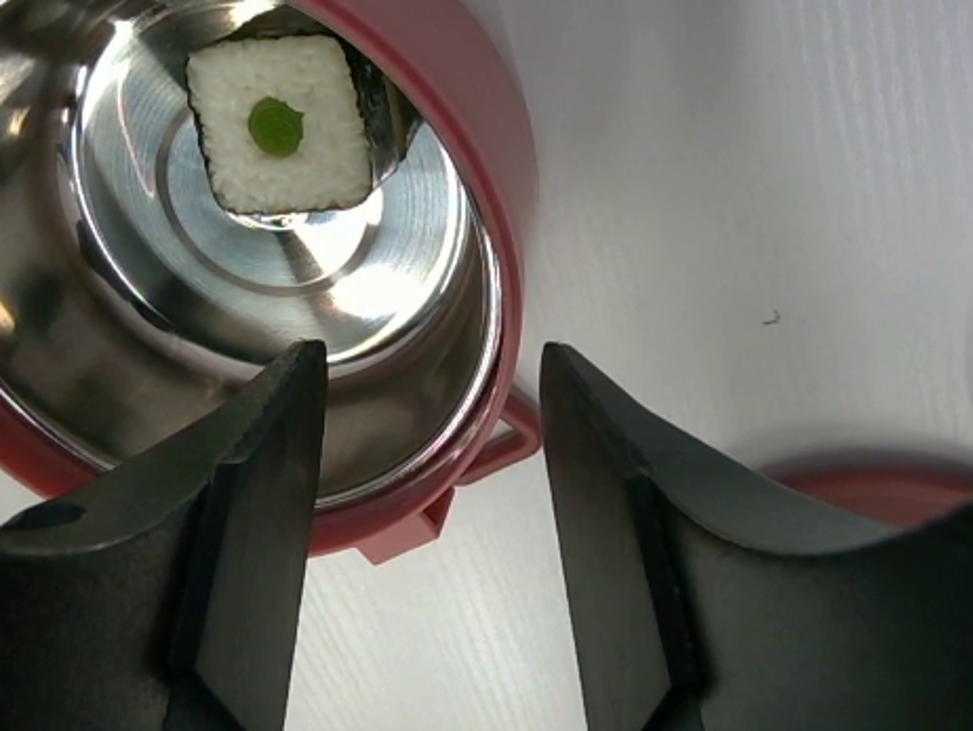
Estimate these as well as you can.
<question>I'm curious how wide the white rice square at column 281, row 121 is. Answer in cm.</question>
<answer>3.8 cm</answer>
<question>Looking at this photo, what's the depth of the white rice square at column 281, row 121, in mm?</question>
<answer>188 mm</answer>
